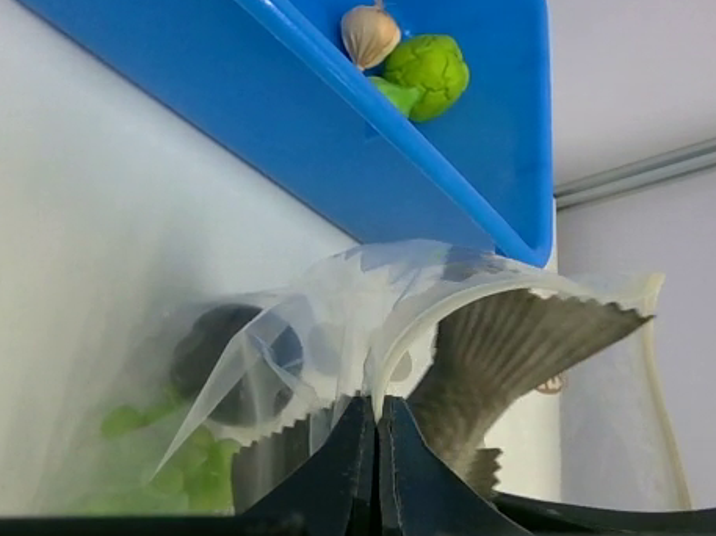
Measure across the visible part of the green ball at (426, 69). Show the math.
Physical size ≈ 6.5 cm
Edge pixels: (407, 39), (450, 106)
Size in pixels = √((450 - 407)² + (106 - 39)²) = 80 px
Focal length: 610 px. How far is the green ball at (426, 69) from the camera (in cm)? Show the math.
Distance from the camera = focal length × physical size / size in pixels = 610 × 6.5 / 80 = 49.6 cm
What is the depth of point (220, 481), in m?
0.33
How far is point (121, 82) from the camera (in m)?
0.33
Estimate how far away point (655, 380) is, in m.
0.73
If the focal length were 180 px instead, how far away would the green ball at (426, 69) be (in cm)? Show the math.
Distance from the camera = focal length × physical size / size in pixels = 180 × 6.5 / 80 = 14.6 cm
